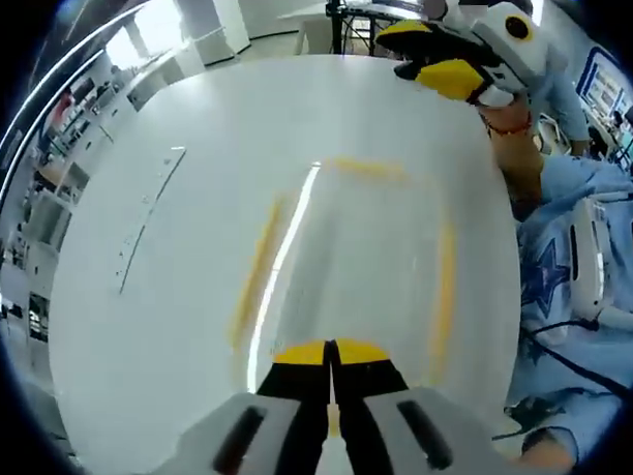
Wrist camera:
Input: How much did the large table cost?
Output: The photo can't show how much the table cost.
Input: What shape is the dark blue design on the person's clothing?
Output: The dark blue design is shaped like a star.
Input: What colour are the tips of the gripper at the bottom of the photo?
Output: The gripper's tips are yellow and black.
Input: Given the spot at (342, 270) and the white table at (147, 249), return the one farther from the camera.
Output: white table
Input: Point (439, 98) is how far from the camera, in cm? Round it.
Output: 34
